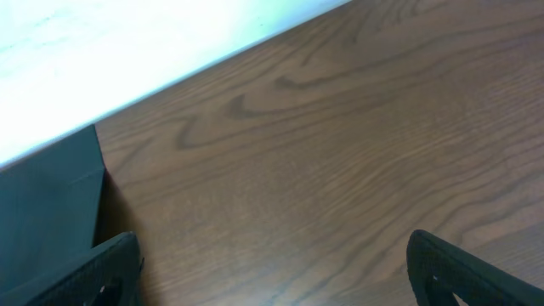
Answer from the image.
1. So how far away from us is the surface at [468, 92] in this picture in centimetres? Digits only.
33.7
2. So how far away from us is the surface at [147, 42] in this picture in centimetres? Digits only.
35.7
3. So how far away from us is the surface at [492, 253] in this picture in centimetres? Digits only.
29.9
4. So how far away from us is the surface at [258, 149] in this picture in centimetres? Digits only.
37.5
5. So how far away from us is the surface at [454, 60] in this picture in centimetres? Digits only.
34.8
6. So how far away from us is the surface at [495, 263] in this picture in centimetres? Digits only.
29.6
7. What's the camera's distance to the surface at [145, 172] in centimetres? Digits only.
40.1
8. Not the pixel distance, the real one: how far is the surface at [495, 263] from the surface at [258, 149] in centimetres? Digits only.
29.9
